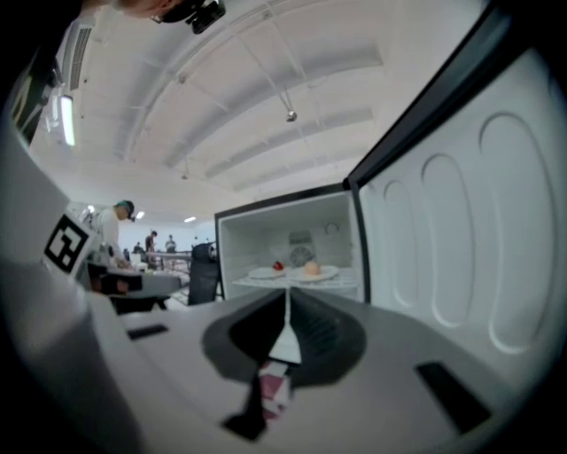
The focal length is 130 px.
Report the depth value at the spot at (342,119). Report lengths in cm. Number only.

235.0

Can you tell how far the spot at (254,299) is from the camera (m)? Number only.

0.081

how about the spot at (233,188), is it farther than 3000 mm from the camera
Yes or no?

yes

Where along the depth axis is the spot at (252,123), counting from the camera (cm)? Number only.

241.7

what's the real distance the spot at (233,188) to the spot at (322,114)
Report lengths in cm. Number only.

370.9

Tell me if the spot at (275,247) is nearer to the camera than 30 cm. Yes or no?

no

